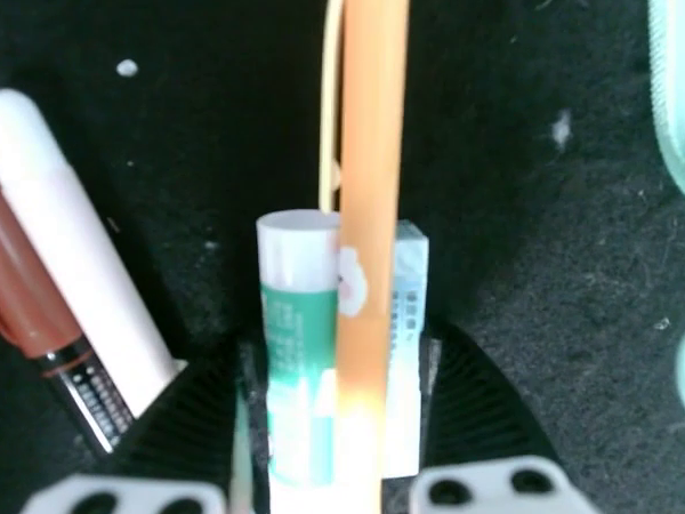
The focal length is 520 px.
<question>How far into the scene is the orange pencil @ [372, 185], counting from the camera?
(A) 0.072 m
(B) 0.103 m</question>
<answer>B</answer>
<question>What's the distance between the brown pen @ [24, 299] and the orange pencil @ [372, 185]?
(A) 0.051 m
(B) 0.082 m</question>
<answer>B</answer>
<question>What depth does the camera see the brown pen @ [24, 299] at?
(A) 0.116 m
(B) 0.071 m
(C) 0.026 m
(D) 0.043 m</question>
<answer>A</answer>
<question>Need to know how much deeper the white pen @ [70, 254] is than the surface at [111, 511].
(A) 0.041 m
(B) 0.061 m
(C) 0.027 m</question>
<answer>A</answer>
